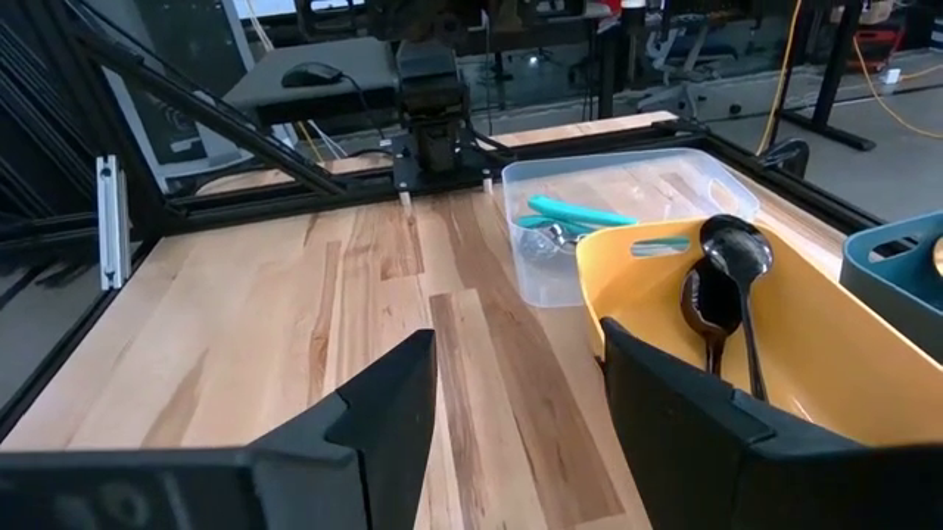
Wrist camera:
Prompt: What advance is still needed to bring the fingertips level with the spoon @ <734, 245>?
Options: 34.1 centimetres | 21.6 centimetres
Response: 21.6 centimetres

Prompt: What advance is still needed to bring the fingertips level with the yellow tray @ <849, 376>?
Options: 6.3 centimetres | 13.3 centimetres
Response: 13.3 centimetres

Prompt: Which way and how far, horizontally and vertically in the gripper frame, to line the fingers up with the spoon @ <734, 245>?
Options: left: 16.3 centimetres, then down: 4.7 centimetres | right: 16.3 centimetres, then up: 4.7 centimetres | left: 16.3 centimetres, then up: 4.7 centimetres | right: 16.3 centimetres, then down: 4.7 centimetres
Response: right: 16.3 centimetres, then down: 4.7 centimetres

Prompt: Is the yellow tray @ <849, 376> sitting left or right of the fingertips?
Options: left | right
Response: right

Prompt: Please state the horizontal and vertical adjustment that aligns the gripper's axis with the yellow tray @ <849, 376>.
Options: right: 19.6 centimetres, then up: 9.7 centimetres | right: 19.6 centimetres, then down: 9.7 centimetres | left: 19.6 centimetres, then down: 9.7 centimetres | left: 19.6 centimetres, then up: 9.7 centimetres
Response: right: 19.6 centimetres, then down: 9.7 centimetres

